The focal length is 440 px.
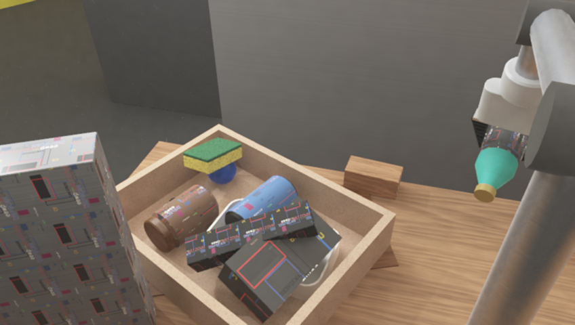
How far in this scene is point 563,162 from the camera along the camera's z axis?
0.266 metres

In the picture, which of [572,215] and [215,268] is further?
[215,268]

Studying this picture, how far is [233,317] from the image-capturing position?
21.97 inches

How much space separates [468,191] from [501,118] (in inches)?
26.25

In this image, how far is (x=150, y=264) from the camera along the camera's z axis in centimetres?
64.1

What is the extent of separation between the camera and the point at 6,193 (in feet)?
1.380

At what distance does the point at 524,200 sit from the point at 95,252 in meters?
0.430

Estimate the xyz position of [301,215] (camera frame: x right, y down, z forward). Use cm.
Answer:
(2.0, 7.6, 63.1)

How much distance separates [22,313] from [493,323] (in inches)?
20.19

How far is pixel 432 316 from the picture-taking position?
644mm

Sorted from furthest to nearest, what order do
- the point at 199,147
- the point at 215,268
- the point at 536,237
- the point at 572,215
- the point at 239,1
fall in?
the point at 239,1
the point at 199,147
the point at 215,268
the point at 536,237
the point at 572,215

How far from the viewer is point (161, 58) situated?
209.5 centimetres

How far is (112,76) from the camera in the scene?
88.33 inches

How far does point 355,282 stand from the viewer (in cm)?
67.2

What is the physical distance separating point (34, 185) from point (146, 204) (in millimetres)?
386

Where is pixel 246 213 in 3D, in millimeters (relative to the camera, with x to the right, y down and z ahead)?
(-65, 81, 706)

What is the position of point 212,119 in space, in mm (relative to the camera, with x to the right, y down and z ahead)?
(-375, -215, 2221)

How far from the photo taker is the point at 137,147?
204.1 cm

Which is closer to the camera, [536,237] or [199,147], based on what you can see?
[536,237]

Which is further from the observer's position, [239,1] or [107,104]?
[107,104]

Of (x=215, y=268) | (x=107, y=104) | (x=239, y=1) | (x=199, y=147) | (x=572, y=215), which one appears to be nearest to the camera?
(x=572, y=215)

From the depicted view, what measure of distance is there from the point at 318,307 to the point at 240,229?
0.156 m

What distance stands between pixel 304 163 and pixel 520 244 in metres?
1.065
